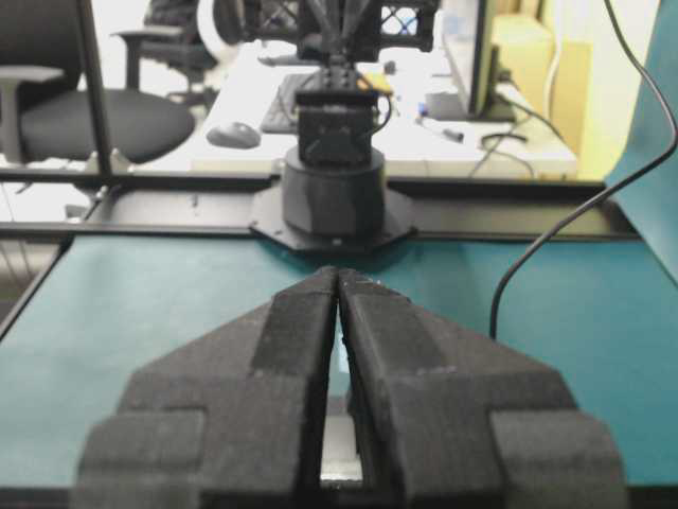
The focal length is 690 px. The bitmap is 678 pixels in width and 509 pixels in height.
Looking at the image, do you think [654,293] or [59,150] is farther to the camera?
[59,150]

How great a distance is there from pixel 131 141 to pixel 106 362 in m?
1.097

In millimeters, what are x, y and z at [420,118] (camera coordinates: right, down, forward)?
(150, -257, 1219)

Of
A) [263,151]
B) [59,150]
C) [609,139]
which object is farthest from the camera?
[609,139]

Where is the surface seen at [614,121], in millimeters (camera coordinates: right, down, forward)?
(733, -371, 1800)

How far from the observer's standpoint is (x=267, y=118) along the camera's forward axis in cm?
118.3

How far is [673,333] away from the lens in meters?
0.600

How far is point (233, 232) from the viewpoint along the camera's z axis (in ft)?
2.417

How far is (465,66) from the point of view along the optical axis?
1121 mm

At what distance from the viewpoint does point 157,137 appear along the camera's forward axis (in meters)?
1.586

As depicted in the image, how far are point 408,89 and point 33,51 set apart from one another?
3.443ft

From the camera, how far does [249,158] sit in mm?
1035

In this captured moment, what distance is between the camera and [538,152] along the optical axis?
110.6cm

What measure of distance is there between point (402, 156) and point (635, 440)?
66.0cm

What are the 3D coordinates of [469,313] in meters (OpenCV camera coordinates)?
(0.119, 0.044, 0.607)

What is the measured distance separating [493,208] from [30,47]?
4.885ft

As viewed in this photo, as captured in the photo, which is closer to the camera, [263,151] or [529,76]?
[263,151]

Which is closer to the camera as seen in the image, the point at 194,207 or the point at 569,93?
the point at 194,207

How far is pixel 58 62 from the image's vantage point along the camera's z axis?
6.094 ft

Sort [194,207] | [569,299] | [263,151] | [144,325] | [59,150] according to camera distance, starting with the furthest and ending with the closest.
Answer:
[59,150] > [263,151] > [194,207] > [569,299] > [144,325]

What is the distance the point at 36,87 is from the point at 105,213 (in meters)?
1.173

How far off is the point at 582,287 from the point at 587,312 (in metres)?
0.044

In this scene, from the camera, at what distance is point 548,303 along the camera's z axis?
2.082 feet
